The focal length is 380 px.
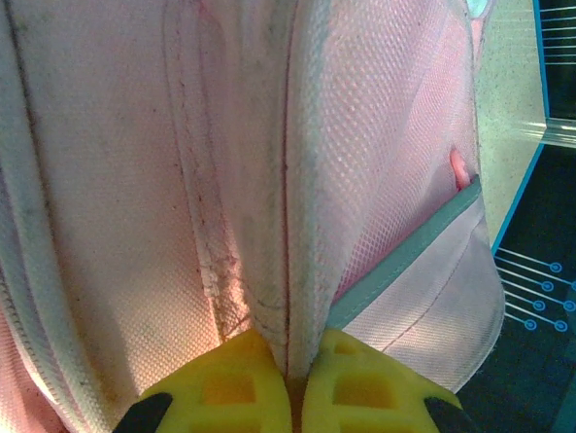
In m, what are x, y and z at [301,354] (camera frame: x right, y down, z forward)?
(0.003, 0.028, 0.076)

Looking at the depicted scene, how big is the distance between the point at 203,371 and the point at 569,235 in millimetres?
789

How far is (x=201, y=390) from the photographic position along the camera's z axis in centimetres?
6.5

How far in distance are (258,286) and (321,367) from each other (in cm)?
1.9

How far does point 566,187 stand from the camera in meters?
0.696

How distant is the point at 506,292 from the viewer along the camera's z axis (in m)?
0.687

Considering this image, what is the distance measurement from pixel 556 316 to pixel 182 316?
0.732 m

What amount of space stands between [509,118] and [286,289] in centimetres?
59.4

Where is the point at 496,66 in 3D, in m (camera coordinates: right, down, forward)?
(0.257, -0.184, 0.458)

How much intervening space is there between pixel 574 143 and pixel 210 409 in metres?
0.859

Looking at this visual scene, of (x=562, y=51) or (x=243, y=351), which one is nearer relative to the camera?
(x=243, y=351)

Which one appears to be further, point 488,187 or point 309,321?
point 488,187

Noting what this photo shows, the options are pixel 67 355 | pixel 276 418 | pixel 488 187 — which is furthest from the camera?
pixel 488 187

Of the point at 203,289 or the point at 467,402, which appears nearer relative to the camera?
the point at 203,289

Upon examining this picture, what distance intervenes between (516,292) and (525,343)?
89 mm

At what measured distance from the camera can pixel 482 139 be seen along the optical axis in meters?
0.491

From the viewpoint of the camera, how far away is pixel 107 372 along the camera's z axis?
0.312 feet

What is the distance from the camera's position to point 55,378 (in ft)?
0.294

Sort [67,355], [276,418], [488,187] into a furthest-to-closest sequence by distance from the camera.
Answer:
[488,187]
[67,355]
[276,418]

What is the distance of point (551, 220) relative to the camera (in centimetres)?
69.0

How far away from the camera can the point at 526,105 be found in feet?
1.914

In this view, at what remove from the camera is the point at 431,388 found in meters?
0.064

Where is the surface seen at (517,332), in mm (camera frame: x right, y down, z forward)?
(402, 203, 654)
